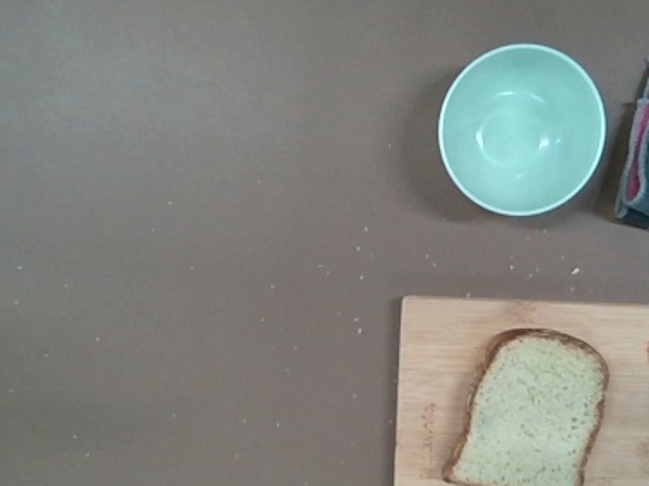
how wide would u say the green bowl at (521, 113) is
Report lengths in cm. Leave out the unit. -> 11.8
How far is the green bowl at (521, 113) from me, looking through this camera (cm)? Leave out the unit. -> 50.7
